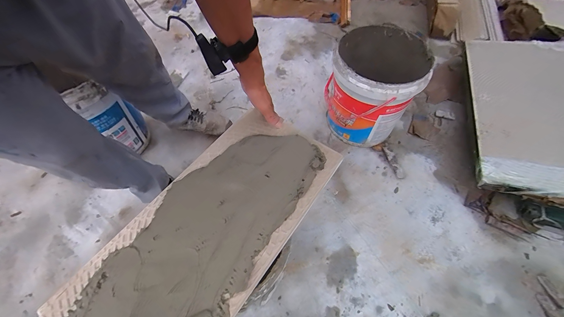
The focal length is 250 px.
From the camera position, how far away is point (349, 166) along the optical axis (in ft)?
3.26

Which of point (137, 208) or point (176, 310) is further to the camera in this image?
point (137, 208)

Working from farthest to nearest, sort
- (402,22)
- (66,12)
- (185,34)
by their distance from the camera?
(402,22), (185,34), (66,12)

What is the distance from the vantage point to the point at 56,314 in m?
0.45

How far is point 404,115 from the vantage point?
3.728 ft

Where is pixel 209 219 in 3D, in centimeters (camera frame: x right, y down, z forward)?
(-14.6, 12.2, 51.1)

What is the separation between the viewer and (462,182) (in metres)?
0.95

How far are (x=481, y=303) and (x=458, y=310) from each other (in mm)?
76

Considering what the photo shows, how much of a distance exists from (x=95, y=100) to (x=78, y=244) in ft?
1.59

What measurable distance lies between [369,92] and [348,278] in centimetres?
56.8

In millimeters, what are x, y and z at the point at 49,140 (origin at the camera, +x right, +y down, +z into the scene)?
(-389, -30, 428)

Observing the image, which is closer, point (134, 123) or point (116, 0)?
point (116, 0)

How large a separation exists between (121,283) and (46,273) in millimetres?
588

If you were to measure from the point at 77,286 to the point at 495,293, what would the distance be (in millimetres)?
1061

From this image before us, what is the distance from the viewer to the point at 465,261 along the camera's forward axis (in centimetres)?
79.5

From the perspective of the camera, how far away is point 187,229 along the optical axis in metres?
0.50

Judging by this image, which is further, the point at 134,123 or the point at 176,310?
the point at 134,123

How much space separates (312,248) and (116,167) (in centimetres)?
59.9

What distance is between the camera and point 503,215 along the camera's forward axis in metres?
0.86

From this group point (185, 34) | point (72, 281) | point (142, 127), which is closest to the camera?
point (72, 281)

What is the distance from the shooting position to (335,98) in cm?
93.6

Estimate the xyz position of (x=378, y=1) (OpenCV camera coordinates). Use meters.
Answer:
(0.724, -1.177, 1.911)

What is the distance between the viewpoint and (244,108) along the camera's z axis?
1.14m
